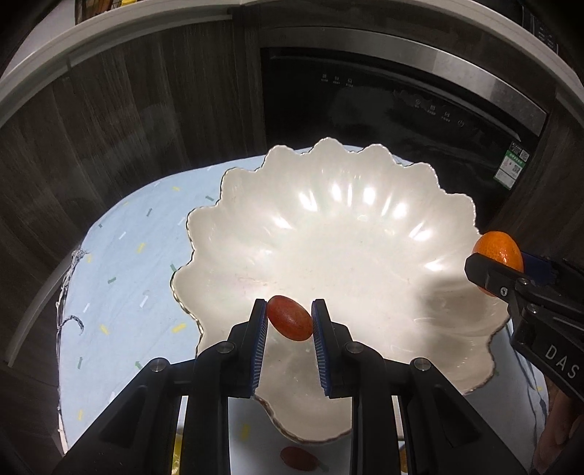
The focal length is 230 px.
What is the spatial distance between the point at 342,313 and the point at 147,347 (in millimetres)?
185

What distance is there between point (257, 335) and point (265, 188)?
6.85 inches

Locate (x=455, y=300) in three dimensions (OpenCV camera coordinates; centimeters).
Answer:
(15.8, 4.9, 16.5)

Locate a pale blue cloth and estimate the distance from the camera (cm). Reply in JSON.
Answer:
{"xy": [120, 255], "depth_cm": 22.8}

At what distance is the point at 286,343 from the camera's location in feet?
0.542

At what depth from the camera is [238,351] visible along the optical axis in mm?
75

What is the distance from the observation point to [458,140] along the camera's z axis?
268mm

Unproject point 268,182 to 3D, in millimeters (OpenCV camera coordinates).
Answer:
(-21, -70, 229)

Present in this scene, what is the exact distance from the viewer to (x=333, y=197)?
248 millimetres

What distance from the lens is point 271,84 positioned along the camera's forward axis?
0.425 meters

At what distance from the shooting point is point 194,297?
0.144 meters

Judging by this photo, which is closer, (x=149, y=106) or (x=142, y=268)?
(x=142, y=268)

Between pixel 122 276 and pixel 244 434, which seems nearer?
pixel 244 434

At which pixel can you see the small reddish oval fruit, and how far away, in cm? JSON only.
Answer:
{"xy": [289, 318], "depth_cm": 10.7}

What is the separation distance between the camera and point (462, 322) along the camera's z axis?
144 mm

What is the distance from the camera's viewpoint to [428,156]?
33.4 cm

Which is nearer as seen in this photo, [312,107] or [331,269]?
[331,269]

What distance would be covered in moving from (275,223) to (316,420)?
0.613 ft

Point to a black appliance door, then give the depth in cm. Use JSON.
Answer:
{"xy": [383, 121], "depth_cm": 34.6}

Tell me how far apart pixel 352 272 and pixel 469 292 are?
12.1cm
